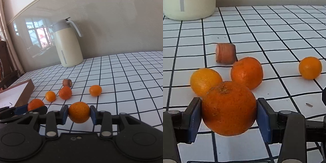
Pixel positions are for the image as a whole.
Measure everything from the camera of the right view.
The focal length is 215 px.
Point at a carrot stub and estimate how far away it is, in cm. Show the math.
Location: (226, 53)
Edge pixels: (226, 43), (226, 65)
Size in the image = 65 - 43 = 22 px
True size ~ 3.2 cm
Distance = focal length * true size / size in the image = 215 * 3.2 / 22 = 31.3 cm
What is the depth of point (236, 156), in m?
0.168
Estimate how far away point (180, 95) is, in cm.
24.4
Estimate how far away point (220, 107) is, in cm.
13.1
